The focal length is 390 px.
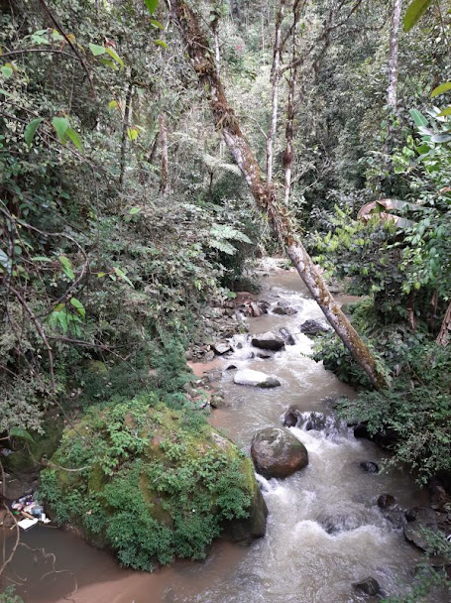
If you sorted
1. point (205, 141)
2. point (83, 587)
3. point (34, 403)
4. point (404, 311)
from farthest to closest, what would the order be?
point (205, 141)
point (404, 311)
point (34, 403)
point (83, 587)

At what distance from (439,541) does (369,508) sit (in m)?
1.50

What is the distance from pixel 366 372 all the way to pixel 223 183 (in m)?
8.32

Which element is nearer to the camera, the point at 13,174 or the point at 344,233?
the point at 13,174

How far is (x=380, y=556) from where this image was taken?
4516 mm

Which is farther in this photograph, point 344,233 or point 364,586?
point 344,233

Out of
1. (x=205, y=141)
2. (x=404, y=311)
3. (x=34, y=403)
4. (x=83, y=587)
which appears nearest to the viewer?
(x=83, y=587)

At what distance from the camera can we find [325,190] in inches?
716

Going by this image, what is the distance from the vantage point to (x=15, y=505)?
4633 millimetres

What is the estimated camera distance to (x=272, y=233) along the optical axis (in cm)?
550

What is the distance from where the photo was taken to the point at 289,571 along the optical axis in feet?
14.3

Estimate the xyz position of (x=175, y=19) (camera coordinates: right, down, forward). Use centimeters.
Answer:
(-62, -353, 484)

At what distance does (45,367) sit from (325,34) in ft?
25.7

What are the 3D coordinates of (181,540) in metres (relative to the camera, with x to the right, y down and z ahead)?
(-0.49, 2.66, 4.32)

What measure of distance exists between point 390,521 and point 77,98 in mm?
6554

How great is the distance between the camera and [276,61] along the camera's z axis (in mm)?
8188

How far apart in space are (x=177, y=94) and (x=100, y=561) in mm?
5856

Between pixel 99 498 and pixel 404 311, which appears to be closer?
pixel 99 498

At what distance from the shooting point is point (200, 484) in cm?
459

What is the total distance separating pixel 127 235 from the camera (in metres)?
4.98

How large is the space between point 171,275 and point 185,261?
0.29m

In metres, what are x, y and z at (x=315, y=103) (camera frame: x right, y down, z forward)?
(3.80, -8.34, 16.33)

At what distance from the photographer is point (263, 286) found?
550 inches
